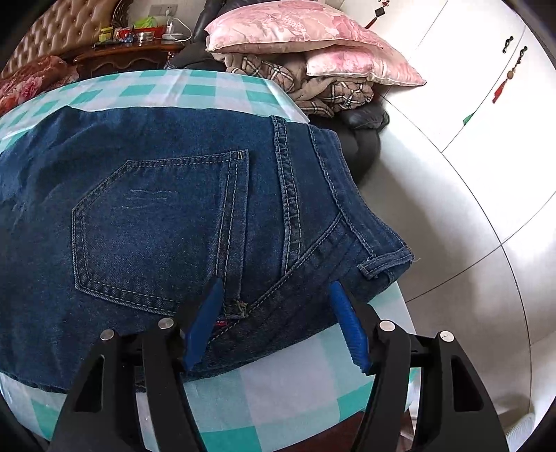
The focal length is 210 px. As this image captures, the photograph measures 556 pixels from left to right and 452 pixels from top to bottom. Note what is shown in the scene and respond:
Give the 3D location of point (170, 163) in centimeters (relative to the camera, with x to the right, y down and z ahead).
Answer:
(-8.7, -5.5, 15.1)

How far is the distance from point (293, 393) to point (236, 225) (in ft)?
0.370

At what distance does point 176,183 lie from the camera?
0.469 feet

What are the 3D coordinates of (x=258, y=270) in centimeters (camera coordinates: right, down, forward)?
(-1.2, 2.3, 12.5)

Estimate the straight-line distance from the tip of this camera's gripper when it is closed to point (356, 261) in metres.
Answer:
0.060

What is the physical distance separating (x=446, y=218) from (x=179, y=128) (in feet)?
2.681

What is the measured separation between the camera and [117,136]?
0.146m

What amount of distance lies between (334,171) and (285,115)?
0.544 ft

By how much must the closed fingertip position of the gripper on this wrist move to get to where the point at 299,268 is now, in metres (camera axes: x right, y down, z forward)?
(0.011, -0.013, 0.004)

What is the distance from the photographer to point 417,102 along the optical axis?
61.4 centimetres

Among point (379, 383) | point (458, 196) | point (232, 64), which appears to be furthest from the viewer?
point (458, 196)

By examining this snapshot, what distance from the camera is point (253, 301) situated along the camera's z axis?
11.4cm

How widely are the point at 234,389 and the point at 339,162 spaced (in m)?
0.209

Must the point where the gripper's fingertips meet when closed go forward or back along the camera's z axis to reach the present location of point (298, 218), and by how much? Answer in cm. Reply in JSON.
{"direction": "forward", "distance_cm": 2.3}

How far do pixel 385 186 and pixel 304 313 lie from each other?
88.5cm

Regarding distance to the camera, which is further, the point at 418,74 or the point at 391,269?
the point at 418,74

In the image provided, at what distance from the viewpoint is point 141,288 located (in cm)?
9.7

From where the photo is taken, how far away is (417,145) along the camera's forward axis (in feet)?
2.185

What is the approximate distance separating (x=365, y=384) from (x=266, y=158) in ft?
0.626

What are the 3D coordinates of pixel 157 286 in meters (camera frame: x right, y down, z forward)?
(-0.066, 0.030, 0.101)

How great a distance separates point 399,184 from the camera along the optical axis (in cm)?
77.5

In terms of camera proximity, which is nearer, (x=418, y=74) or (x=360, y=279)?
(x=360, y=279)

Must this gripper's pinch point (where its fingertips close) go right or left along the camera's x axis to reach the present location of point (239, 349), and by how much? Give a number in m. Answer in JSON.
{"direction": "left", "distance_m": 0.021}

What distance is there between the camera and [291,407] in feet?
0.319

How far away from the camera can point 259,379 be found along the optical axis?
10.3 cm

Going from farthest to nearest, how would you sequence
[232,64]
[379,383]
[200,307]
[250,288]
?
1. [232,64]
2. [250,288]
3. [200,307]
4. [379,383]
